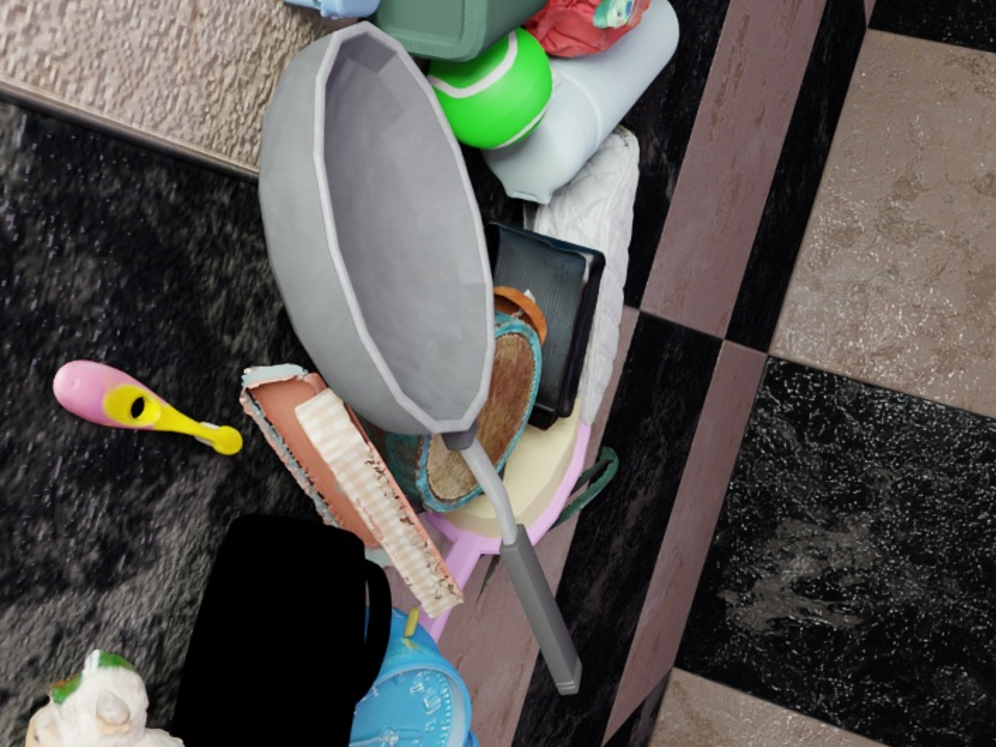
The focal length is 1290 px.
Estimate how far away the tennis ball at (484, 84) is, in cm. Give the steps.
Edges: (443, 113), (552, 72)
True size across the line of sight ~ 6.0 cm
Apparent size = sqrt((552 - 443)**2 + (113 - 72)**2) = 116 px
Distance = focal length * true size / apparent size = 1290 * 6.0 / 116 = 66.7 cm
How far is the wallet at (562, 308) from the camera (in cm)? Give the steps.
Edges: (566, 241), (532, 424)
True size across the line of sight ~ 11.6 cm
Apparent size = sqrt((566 - 532)**2 + (424 - 241)**2) = 186 px
Distance = focal length * true size / apparent size = 1290 * 11.6 / 186 = 80.5 cm
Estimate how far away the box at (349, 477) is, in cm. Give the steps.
Edges: (264, 366), (444, 615)
True size across the line of sight ~ 15.0 cm
Apparent size = sqrt((444 - 264)**2 + (615 - 366)**2) = 307 px
Distance = focal length * true size / apparent size = 1290 * 15.0 / 307 = 63.0 cm
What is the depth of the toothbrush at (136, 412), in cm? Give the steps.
Edges: (54, 376), (239, 450)
True size across the line of sight ~ 7.9 cm
Apparent size = sqrt((239 - 54)**2 + (450 - 376)**2) = 199 px
Distance = focal length * true size / apparent size = 1290 * 7.9 / 199 = 51.2 cm
